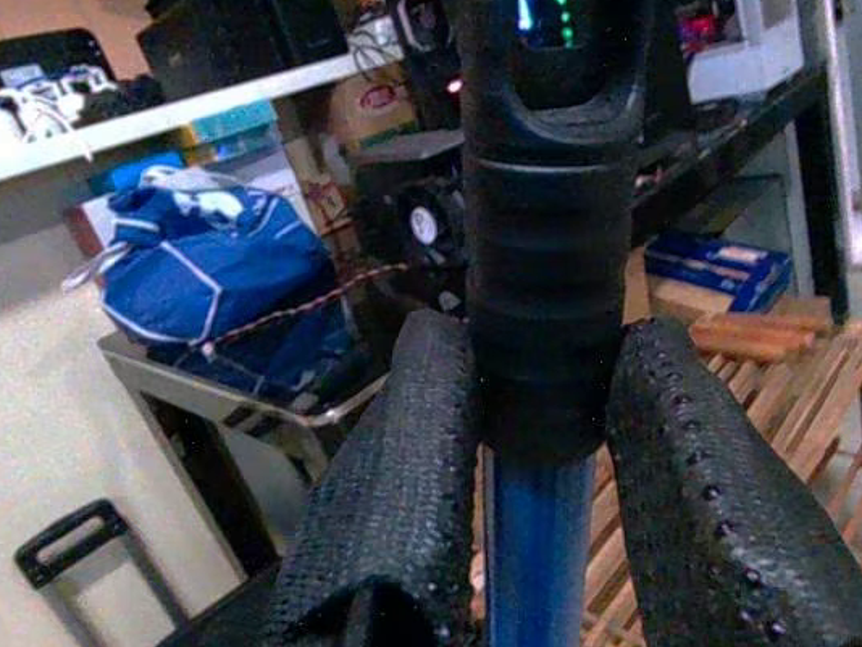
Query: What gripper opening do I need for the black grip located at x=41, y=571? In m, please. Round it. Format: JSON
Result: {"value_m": 0.08}
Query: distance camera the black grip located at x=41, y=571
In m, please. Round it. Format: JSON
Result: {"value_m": 1.02}
